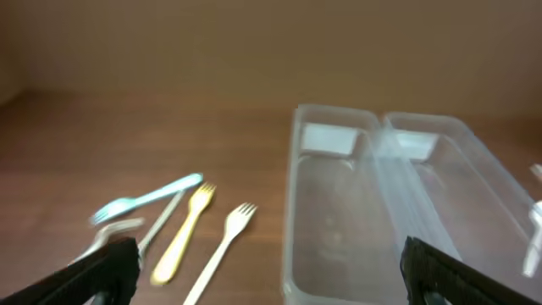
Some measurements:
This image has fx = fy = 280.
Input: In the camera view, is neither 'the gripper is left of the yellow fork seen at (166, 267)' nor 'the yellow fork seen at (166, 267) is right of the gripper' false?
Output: No
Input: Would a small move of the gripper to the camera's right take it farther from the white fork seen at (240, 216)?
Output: Yes
